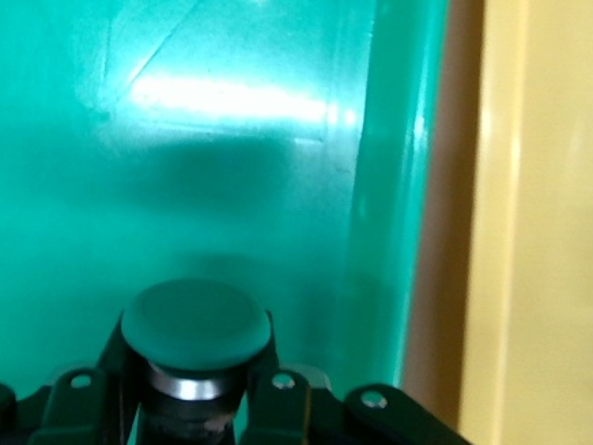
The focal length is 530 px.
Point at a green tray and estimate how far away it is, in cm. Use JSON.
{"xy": [110, 60], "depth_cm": 21.6}
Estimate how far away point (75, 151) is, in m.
0.217
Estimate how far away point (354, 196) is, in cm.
21.5
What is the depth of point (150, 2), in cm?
21.5
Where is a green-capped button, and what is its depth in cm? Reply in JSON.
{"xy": [197, 325], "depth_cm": 13.0}
